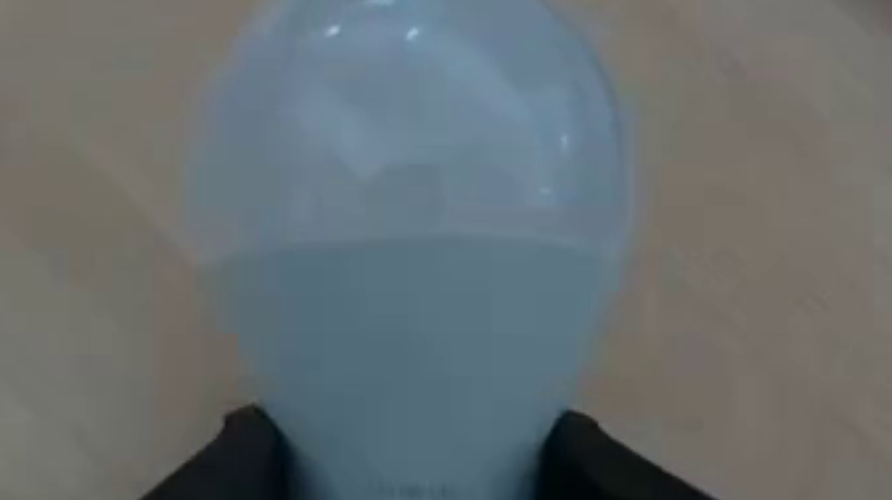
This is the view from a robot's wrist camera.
sideways alignment to the white frosted pear-shaped lightbulb seen at column 408, row 223 (cm; use signs: + is left) = 0.2
Wrist image vertical direction from the gripper's centerline for the white frosted pear-shaped lightbulb seen at column 408, row 223 = up
distance from camera to the white frosted pear-shaped lightbulb seen at column 408, row 223 (cm) = 9.5
